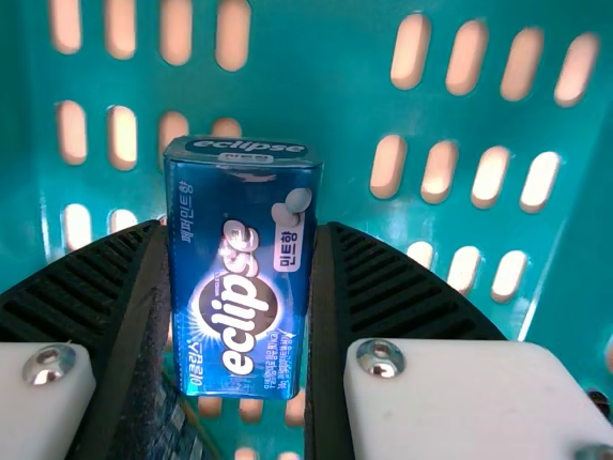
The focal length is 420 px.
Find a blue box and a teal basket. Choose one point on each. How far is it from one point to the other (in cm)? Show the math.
Blue box: at (241, 195), depth ≈ 10.5 cm
Teal basket: at (404, 63), depth ≈ 13.4 cm
Gap across the image ≈ 6.6 cm
Depth gap = 13.4 − 10.5 = 2.9 cm
Total distance = √(gap across the image² + depth gap²) = √(6.6² + 2.9²) = 7.2 cm
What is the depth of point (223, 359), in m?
0.124
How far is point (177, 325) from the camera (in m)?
0.121
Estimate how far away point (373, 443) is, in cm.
5.4
